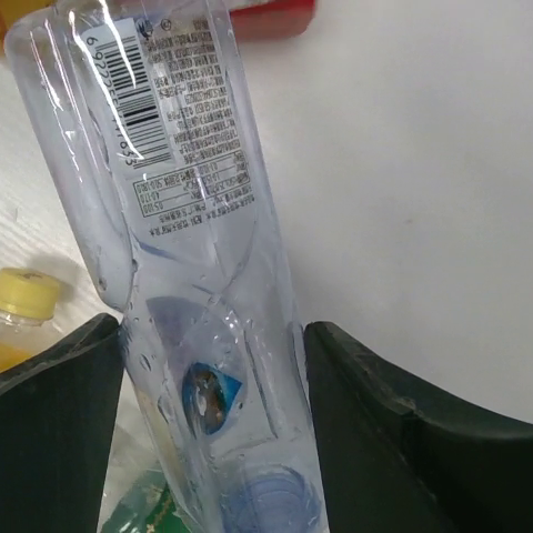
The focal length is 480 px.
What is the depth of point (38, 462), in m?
0.067
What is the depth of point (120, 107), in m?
0.102
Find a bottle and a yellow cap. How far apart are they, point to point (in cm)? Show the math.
Bottle: pixel (127, 67), depth ≈ 10.0 cm
Yellow cap: pixel (24, 291), depth ≈ 22.3 cm
Offset across the image ≈ 9.0 cm
Depth offset = 22.3 - 10.0 = 12.3 cm
Distance = √(offset across the image² + depth offset²) = √(9.0² + 12.3²) = 15.2 cm
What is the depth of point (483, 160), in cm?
25.3
